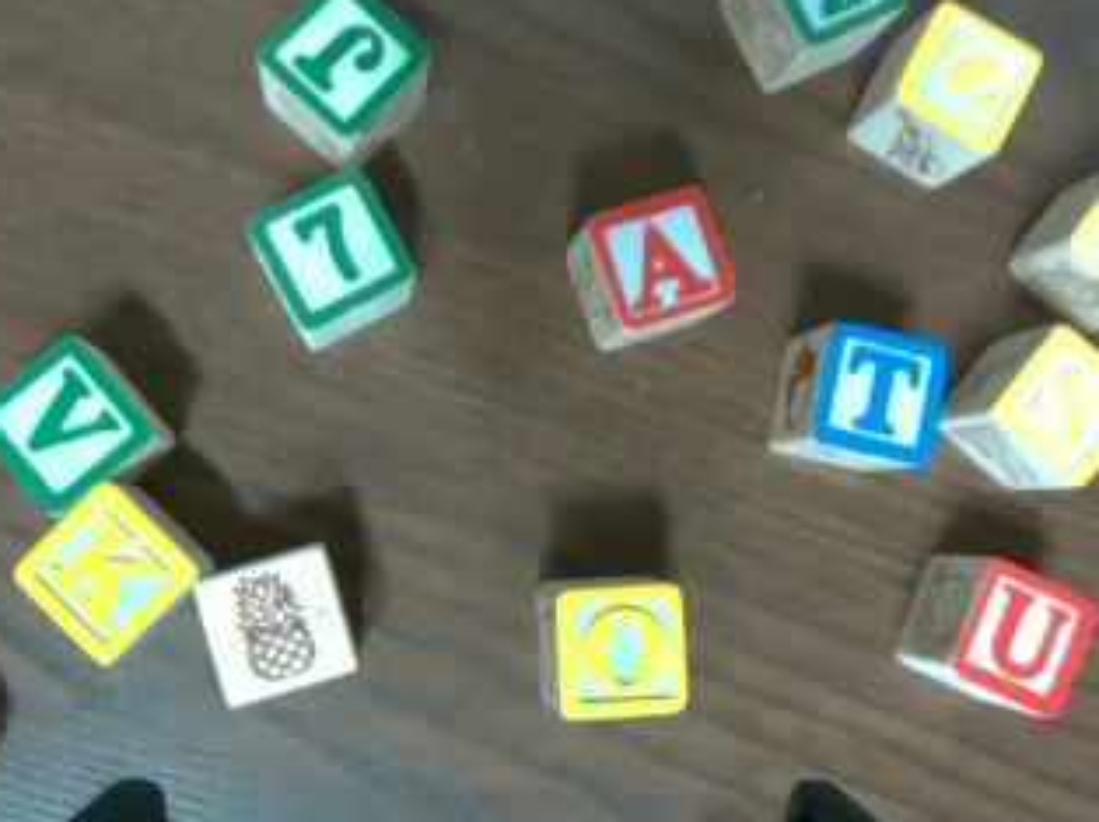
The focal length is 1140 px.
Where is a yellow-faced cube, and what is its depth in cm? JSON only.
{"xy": [110, 571], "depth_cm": 25.3}
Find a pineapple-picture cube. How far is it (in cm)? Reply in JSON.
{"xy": [271, 613], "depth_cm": 25.5}
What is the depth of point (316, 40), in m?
0.27
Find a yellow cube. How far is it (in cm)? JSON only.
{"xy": [1041, 411], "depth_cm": 27.6}
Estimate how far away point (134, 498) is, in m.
0.26
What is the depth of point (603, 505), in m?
0.29
